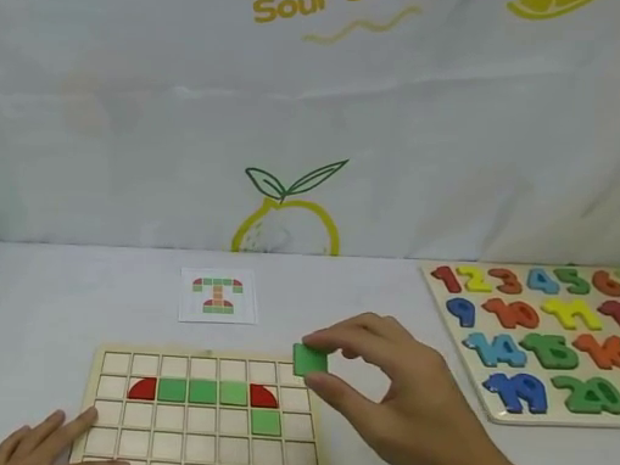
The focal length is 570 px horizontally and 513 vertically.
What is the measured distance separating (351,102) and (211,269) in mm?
271

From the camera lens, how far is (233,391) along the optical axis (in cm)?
55.5

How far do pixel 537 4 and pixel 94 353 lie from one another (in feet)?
1.838

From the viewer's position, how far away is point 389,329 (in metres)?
0.424

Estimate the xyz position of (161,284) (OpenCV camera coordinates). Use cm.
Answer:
(-17.3, 7.0, 65.2)

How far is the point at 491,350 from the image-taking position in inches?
25.69

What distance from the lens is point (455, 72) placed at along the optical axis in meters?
0.595

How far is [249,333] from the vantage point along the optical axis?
0.617m

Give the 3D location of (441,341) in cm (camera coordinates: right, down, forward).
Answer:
(13.0, 12.6, 65.7)

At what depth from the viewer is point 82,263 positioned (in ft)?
2.159

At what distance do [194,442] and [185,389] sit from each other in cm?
5.7

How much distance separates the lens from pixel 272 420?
54.2 cm

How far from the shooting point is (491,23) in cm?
57.0

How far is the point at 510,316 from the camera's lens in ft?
2.280

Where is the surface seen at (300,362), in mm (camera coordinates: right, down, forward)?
(-9, 101, 415)
